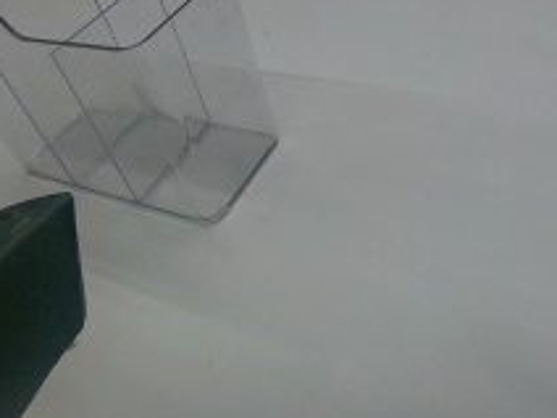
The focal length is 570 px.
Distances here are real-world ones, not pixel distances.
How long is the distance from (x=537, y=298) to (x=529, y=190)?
0.155ft

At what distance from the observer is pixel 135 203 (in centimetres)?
25.8

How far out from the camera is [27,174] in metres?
0.299

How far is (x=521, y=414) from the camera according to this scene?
15.9 centimetres

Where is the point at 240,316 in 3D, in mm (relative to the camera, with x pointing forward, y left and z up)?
(205, 13, -38)

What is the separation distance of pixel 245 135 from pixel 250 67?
0.031m

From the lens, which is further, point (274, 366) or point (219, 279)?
point (219, 279)

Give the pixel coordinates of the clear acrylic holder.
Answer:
[119,72]

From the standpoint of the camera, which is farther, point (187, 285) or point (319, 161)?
point (319, 161)

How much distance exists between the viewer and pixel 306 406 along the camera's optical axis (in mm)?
176

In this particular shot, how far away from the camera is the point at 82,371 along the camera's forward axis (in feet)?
0.672

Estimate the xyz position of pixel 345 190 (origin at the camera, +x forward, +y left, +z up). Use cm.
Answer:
(23.4, -2.8, 0.8)

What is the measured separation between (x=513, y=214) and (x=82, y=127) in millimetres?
167

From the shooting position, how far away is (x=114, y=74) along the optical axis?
0.623 feet

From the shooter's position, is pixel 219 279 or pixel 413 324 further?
pixel 219 279

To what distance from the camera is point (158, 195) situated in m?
0.247

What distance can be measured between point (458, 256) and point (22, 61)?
171 millimetres

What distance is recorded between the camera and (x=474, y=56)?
27.4cm
